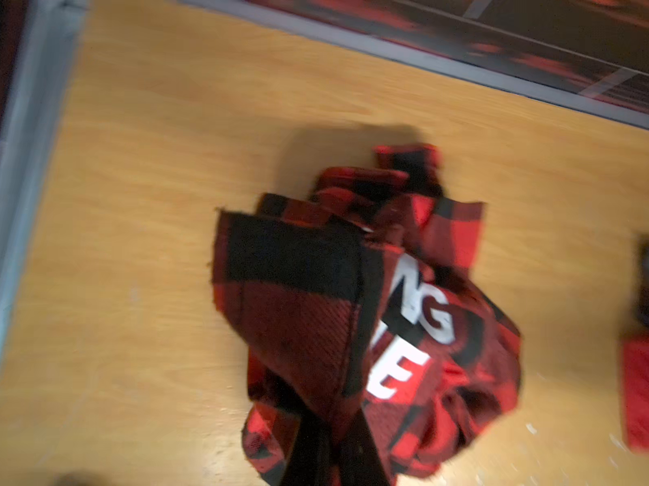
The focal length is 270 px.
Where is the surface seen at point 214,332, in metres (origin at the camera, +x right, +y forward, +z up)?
(-0.111, 0.274, -0.084)

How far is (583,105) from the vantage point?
0.382m

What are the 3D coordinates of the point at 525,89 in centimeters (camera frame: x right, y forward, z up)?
(26.8, 36.4, 19.2)

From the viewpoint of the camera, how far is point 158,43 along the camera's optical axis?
0.292 metres

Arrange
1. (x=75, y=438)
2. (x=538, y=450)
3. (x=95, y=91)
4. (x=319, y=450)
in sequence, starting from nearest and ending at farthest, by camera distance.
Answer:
(x=319, y=450)
(x=75, y=438)
(x=95, y=91)
(x=538, y=450)

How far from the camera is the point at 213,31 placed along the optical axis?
0.304 meters

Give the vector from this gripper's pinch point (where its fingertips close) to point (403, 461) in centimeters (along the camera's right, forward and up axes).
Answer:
(7.3, 15.8, -13.8)

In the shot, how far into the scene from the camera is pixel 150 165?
27.9 centimetres

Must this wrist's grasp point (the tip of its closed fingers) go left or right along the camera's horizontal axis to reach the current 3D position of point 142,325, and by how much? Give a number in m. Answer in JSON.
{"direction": "left", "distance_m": 0.176}

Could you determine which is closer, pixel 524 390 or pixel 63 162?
pixel 63 162

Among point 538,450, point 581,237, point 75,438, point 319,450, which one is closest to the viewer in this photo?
point 319,450

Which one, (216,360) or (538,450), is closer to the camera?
(216,360)

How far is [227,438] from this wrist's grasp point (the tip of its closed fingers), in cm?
23.6

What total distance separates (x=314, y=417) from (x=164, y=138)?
0.303 m

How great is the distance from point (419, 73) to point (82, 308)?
44.3 cm

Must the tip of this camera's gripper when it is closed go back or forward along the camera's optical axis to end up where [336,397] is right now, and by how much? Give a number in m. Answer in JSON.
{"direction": "back", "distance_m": 0.029}

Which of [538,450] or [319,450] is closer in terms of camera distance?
[319,450]

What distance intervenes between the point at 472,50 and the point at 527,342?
34.0 cm

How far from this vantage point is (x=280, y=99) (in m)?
0.309

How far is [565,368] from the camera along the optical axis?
13.45 inches

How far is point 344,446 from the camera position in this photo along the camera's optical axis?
0.067 meters

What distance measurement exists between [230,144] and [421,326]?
25.2cm

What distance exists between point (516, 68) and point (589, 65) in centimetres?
7.7

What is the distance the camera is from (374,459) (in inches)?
2.47

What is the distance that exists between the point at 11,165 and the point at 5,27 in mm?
132

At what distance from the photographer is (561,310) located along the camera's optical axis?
13.72 inches

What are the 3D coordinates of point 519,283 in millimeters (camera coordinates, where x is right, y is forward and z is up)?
(245, 341, -48)
